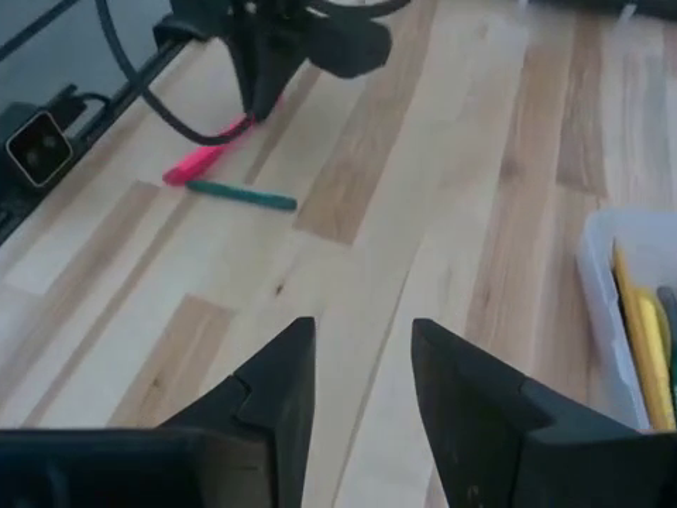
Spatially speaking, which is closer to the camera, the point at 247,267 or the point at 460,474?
the point at 460,474

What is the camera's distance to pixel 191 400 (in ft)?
0.859

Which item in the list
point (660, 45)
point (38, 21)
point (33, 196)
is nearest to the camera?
point (33, 196)

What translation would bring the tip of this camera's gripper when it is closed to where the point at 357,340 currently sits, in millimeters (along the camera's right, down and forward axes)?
(6, 35, 178)

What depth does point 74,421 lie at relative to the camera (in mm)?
251

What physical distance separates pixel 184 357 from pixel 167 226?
103mm

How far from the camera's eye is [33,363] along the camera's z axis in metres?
0.269

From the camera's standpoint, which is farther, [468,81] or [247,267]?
[468,81]

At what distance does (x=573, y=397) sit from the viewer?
27.4 centimetres

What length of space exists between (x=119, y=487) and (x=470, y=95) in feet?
1.462

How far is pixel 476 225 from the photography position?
0.342 meters

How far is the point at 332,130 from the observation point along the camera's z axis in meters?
0.392

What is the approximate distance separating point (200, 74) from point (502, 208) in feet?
0.978

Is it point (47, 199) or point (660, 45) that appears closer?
point (47, 199)

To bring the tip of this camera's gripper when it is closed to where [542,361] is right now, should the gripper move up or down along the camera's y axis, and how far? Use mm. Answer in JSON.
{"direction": "down", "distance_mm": 47}

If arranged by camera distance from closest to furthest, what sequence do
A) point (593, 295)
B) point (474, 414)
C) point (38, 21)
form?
1. point (474, 414)
2. point (593, 295)
3. point (38, 21)

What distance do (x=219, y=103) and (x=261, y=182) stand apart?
0.105 meters

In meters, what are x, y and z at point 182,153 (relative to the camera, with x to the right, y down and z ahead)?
(-0.128, -0.082, 0.370)

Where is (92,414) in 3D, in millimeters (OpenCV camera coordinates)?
(-141, 92, 254)

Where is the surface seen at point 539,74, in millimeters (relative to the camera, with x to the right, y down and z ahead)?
(194, -174, 449)

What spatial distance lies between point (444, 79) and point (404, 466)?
1.130 feet

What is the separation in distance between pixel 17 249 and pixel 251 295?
0.173m

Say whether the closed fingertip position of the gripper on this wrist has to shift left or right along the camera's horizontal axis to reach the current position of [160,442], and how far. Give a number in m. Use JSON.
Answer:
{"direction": "left", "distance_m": 0.020}

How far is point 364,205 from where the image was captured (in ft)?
1.140

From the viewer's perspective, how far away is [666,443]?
38 millimetres

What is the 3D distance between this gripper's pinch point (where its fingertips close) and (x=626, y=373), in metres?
0.206

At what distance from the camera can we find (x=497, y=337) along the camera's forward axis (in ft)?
0.961
